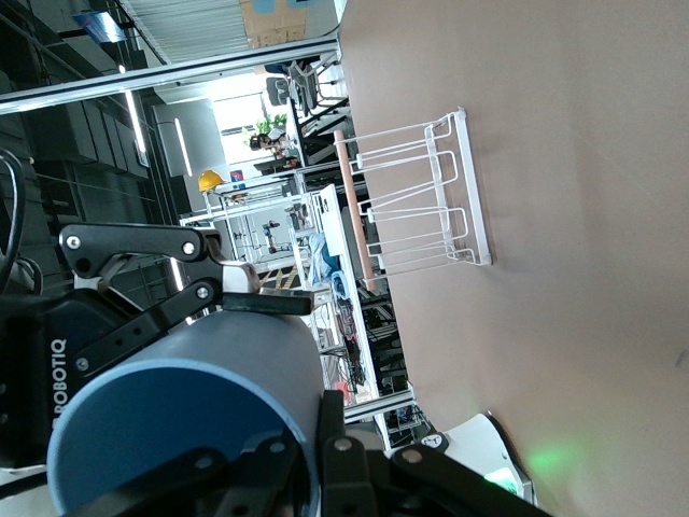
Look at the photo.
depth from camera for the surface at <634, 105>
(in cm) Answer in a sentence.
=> The surface at <634, 105> sits 31.5 centimetres from the camera.
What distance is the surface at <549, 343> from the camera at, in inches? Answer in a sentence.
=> The surface at <549, 343> sits 20.1 inches from the camera.
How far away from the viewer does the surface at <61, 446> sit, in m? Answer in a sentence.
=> The surface at <61, 446> sits 0.124 metres from the camera.
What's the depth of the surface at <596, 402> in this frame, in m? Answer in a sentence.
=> The surface at <596, 402> lies at roughly 0.445 metres from the camera.
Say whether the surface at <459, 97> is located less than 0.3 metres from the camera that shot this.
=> no
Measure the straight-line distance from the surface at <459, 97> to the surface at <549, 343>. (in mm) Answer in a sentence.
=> The surface at <549, 343> lies at a distance from the surface at <459, 97> of about 354 millimetres.
